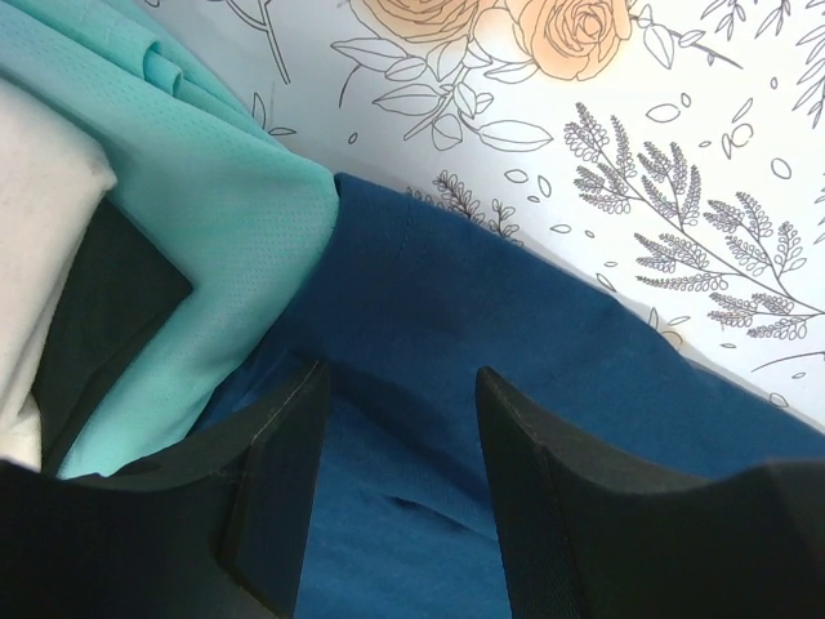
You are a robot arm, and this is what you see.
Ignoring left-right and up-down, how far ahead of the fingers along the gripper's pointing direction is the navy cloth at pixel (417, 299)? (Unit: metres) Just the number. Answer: 0.019
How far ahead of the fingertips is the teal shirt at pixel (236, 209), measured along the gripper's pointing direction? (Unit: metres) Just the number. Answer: 0.020
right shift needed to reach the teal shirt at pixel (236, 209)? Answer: no
